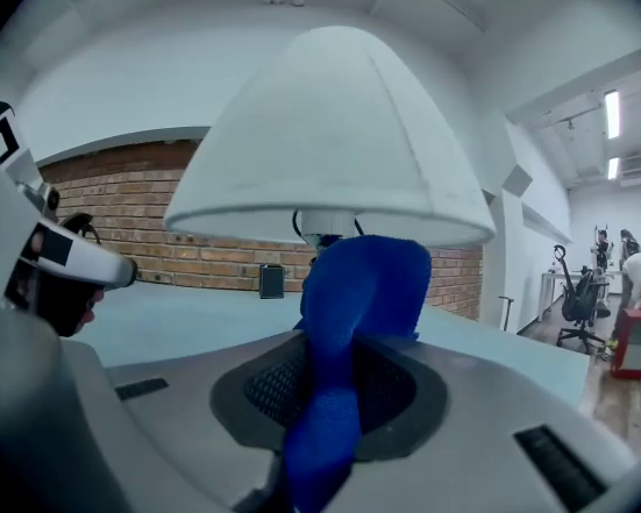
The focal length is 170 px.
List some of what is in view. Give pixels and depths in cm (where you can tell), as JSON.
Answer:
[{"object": "shade", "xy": [329, 142]}, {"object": "blue cloth", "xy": [358, 293], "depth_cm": 10.4}]

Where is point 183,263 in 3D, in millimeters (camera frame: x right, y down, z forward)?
(-612, 37, 683)

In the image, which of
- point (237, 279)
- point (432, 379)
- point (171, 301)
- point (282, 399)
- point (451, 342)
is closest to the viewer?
point (432, 379)

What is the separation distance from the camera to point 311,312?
105mm

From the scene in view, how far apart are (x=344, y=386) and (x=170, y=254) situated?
2.966ft

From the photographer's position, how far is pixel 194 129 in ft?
1.845

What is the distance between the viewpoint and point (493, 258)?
0.980 m

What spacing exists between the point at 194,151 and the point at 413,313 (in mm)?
1029

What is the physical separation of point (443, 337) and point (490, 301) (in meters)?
1.186

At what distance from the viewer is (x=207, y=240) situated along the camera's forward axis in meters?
0.705

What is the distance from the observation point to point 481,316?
3.482 feet

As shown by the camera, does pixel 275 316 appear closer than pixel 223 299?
Yes

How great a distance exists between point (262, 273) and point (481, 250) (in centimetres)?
154.1

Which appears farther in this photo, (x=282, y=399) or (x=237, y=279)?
(x=237, y=279)

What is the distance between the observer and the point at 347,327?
0.099 metres

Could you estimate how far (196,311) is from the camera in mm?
467

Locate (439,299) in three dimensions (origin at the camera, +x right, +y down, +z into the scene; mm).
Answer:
(755, 286, 978)

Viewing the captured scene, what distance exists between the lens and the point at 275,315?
0.505 m
